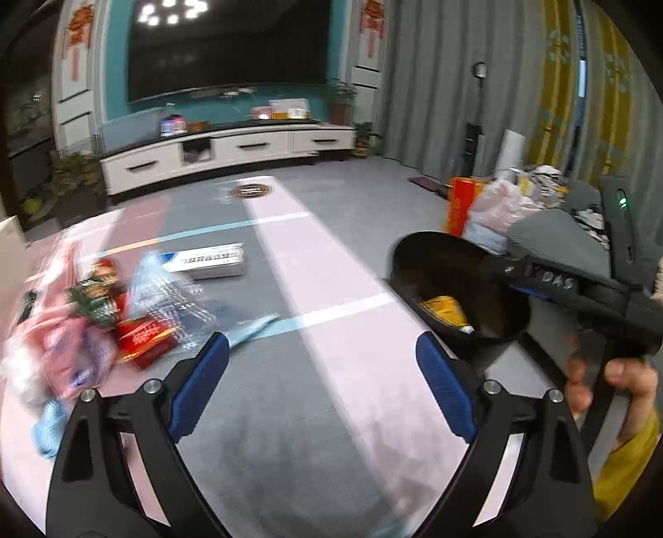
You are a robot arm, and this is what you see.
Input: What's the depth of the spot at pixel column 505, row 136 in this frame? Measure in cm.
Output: Approximately 146.3 cm.
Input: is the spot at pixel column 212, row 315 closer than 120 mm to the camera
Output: No.
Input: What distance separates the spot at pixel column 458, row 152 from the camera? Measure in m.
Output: Approximately 2.065 m.
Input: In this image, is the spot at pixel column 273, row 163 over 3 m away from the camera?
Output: No.
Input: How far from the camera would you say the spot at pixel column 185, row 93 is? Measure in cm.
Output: 154.7 cm from the camera.
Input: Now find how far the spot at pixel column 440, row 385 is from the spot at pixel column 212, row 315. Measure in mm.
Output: Approximately 218 mm.
